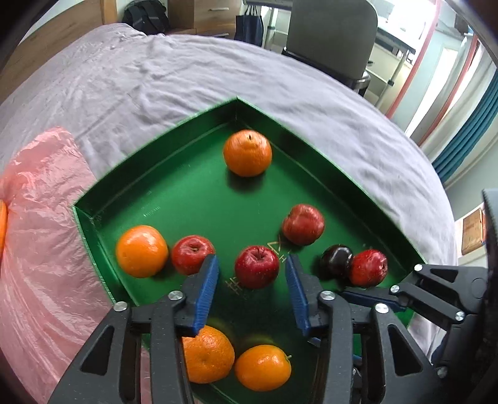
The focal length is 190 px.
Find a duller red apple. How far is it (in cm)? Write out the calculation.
Location: (303, 224)
Edge pixels: (291, 243), (316, 208)
Span in pixels = sqrt((316 - 291)^2 + (243 - 208)^2) = 43 px
Physical span ≈ 3.4 cm
Depth = focal length * physical span / span in pixels = 190 * 3.4 / 43 = 15.0 cm
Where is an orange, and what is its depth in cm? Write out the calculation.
Location: (247, 153)
Edge pixels: (224, 161), (271, 145)
Span in pixels = sqrt((271 - 224)^2 + (161 - 145)^2) = 50 px
Physical span ≈ 4.4 cm
Depth = focal length * physical span / span in pixels = 190 * 4.4 / 50 = 16.7 cm
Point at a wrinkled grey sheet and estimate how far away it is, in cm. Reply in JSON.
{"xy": [155, 81], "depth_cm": 26.1}
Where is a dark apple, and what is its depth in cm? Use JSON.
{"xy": [336, 259], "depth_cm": 13.7}
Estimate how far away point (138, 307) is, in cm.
6.9
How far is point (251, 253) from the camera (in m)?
0.128
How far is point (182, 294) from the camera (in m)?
0.077
